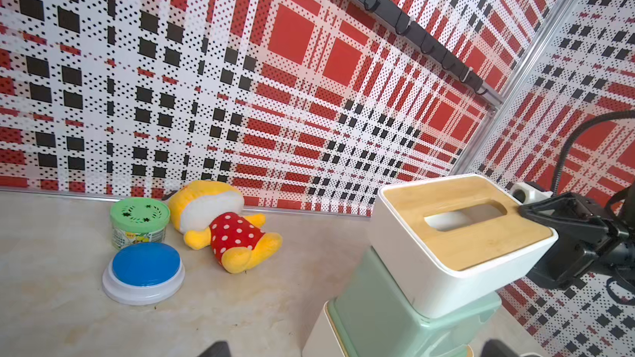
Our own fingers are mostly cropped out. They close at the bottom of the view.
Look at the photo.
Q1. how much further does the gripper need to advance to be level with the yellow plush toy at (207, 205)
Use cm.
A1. roughly 32.2cm

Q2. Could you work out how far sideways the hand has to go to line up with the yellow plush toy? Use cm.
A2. 24.5cm left

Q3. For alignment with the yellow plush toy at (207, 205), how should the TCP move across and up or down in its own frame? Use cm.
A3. 24.5cm left, then 9.8cm down

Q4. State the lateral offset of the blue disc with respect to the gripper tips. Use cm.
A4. 27.9cm left

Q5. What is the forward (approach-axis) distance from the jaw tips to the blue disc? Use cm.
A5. roughly 21.4cm

